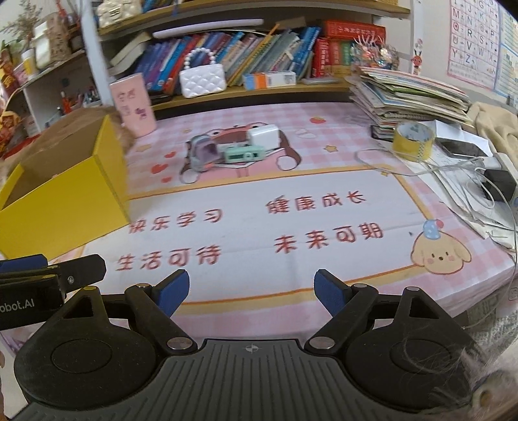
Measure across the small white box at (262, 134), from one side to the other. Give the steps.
Real size ≈ 4.1 cm
Opposite edges: (261, 126), (266, 150)
Apparent size = √((266 - 261)² + (150 - 126)²) = 25 px
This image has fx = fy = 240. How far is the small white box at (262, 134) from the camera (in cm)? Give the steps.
Distance = focal length · real size / apparent size = 240 · 4.1 / 25 = 39.4 cm
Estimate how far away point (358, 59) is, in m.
0.54
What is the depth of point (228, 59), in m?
0.58
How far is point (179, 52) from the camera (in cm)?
55.9
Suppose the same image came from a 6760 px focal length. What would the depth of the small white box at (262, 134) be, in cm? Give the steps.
Distance = focal length · real size / apparent size = 6760 · 4.1 / 25 = 1108.6 cm
